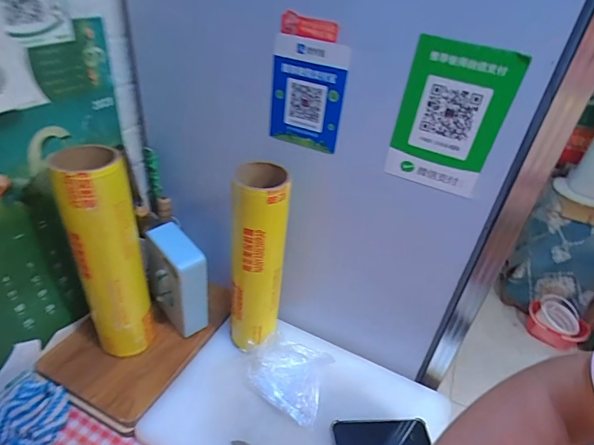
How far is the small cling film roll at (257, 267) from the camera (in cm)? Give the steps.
Opposite edges: (261, 161), (259, 344)
True size ≈ 29.6 cm
Size in pixels = √((261 − 259)² + (344 − 161)²) = 183 px
Focal length ≈ 390 px
Distance = focal length × true size ÷ size in pixels = 390 × 29.6 ÷ 183 = 63.1 cm
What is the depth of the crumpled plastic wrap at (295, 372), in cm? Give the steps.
Opposite edges: (249, 364), (319, 397)
True size ≈ 13.4 cm
Size in pixels = √((319 − 249)² + (397 − 364)²) = 77 px
Distance = focal length × true size ÷ size in pixels = 390 × 13.4 ÷ 77 = 67.9 cm
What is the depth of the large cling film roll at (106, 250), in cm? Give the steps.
Opposite edges: (81, 145), (128, 357)
True size ≈ 34.1 cm
Size in pixels = √((128 − 81)² + (357 − 145)²) = 217 px
Distance = focal length × true size ÷ size in pixels = 390 × 34.1 ÷ 217 = 61.3 cm
